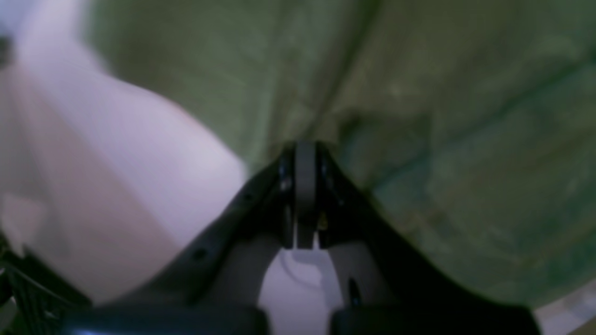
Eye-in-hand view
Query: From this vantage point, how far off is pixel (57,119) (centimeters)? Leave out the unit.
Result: 18.6
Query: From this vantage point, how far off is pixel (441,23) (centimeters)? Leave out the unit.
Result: 8.9
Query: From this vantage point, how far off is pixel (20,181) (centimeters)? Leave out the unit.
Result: 26.7
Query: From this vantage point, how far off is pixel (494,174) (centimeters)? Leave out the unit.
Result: 11.1
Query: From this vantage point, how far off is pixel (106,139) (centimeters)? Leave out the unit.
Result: 17.7
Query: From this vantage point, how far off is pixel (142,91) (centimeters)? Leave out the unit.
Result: 14.3
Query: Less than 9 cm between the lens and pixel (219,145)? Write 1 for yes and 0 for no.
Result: 0
